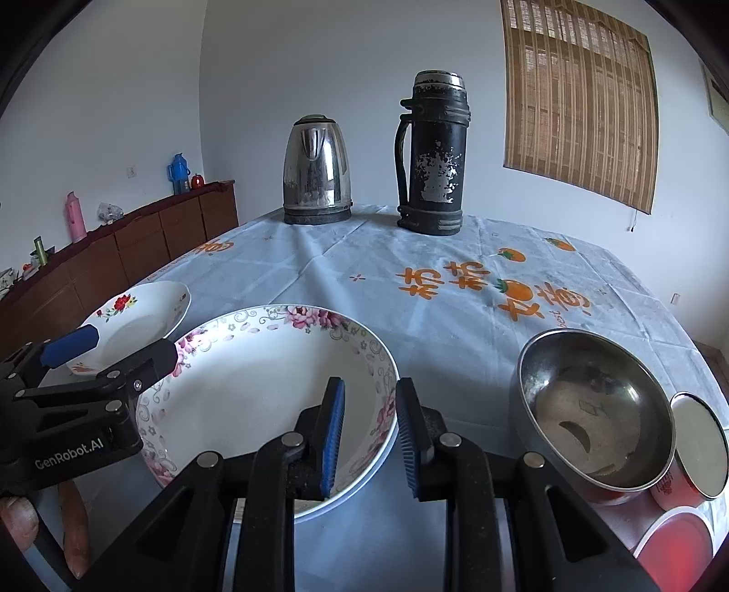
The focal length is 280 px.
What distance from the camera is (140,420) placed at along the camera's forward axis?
0.389 ft

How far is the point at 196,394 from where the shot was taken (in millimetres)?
174

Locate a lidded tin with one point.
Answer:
(697, 446)

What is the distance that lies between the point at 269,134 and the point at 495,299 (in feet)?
7.24

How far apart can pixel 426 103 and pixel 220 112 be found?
2.41 meters

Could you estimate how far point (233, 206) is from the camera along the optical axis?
217.1cm

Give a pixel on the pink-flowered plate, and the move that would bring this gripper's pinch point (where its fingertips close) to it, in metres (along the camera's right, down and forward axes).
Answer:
(255, 387), offset (-0.084, 0.019, 0.062)

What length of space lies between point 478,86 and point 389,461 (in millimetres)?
1899

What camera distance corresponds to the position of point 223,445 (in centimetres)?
14.8

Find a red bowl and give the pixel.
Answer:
[670,547]

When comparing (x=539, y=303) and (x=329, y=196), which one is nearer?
(x=539, y=303)

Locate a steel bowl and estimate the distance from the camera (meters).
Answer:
(592,410), 0.138 meters

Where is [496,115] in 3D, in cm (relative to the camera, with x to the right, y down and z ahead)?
(78.2, -119.9, 124.8)

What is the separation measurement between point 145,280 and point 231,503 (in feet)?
1.55

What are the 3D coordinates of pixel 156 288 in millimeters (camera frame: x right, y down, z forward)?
(-272, -33, 287)

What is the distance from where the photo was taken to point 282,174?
1927 mm

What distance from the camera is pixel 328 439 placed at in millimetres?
82

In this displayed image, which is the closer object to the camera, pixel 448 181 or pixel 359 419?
pixel 359 419

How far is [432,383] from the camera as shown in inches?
8.15

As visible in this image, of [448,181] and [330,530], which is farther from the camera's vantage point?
[448,181]

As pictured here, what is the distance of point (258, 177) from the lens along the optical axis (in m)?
2.00
